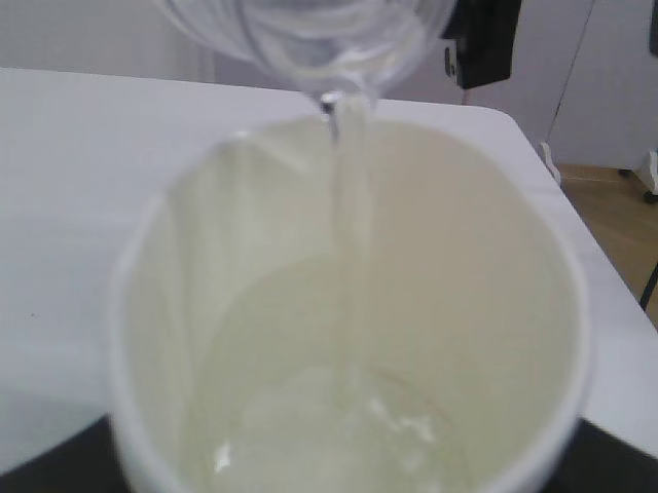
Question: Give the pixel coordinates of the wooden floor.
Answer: [616, 205]

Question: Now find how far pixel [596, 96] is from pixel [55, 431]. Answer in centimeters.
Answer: 176.0

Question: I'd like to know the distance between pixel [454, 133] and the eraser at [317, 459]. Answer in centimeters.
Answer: not found

